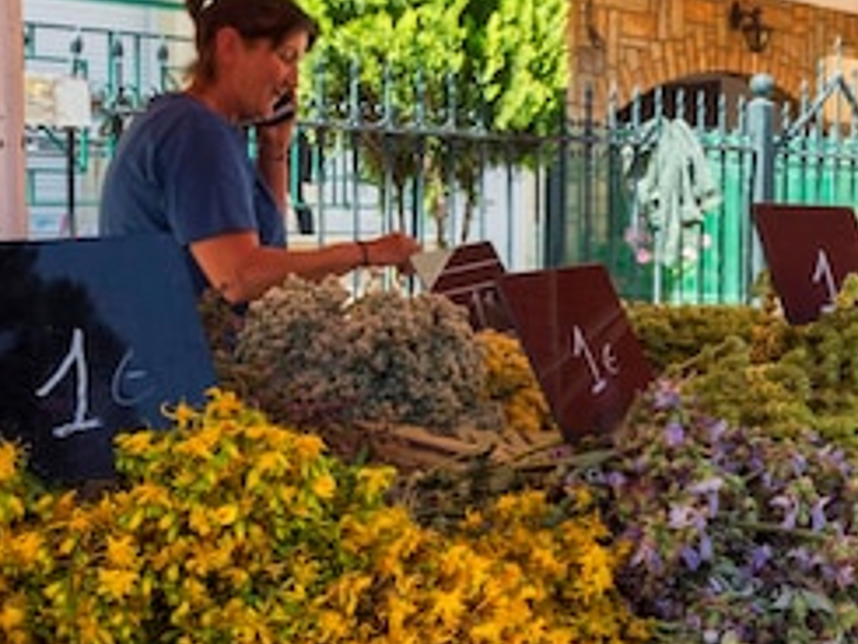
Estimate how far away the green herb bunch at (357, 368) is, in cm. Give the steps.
Edges: (216, 352), (486, 362)
Actual size ~ 31.0 cm
Size in the image = sqrt((486 - 216)**2 + (362 - 352)**2) = 270 px
Focal length ~ 1990 px
Depth = focal length * actual size / size in the image = 1990 * 31.0 / 270 = 228.5 cm
